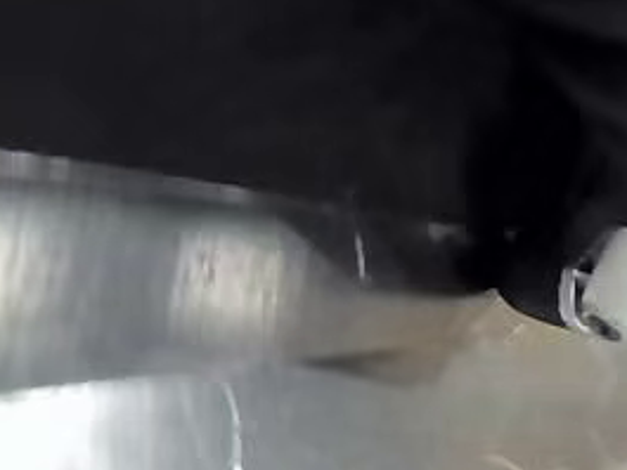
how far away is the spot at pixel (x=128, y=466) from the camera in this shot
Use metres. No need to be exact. 0.09
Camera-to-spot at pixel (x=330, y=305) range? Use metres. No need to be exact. 0.11
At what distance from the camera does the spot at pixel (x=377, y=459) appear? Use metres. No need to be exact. 0.11
